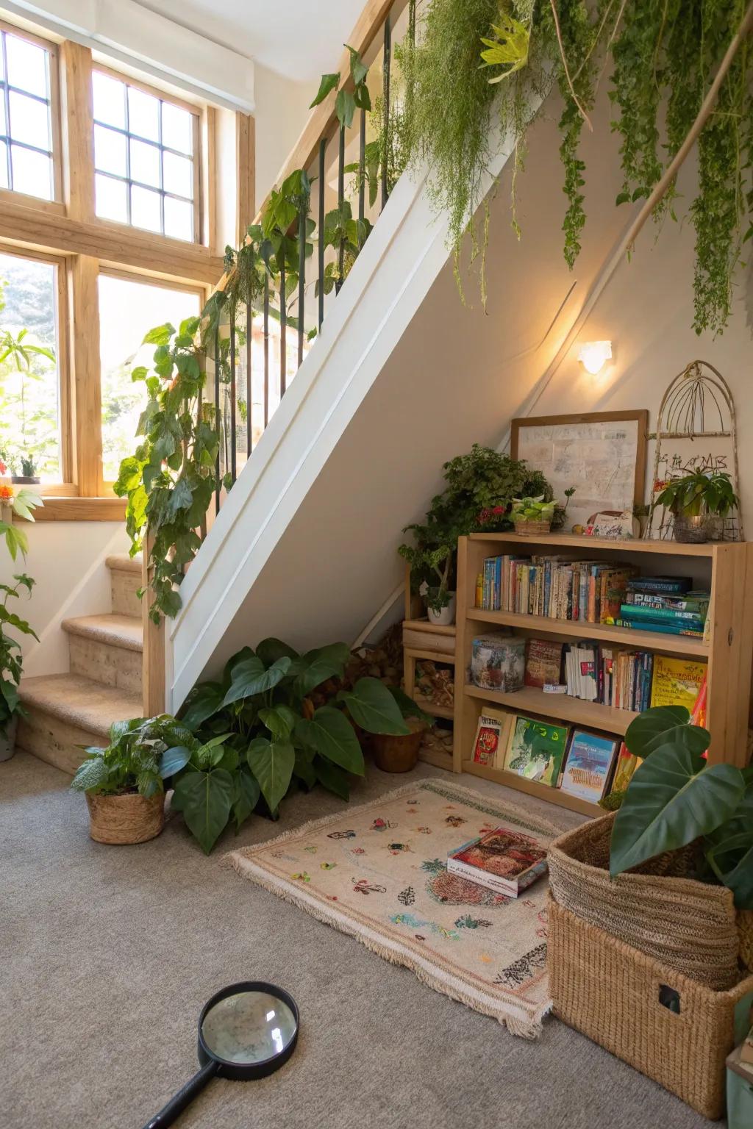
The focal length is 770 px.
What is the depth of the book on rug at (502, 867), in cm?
225.8
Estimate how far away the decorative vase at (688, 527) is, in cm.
244.9
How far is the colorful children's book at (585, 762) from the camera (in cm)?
273.6
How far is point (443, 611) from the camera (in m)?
3.15
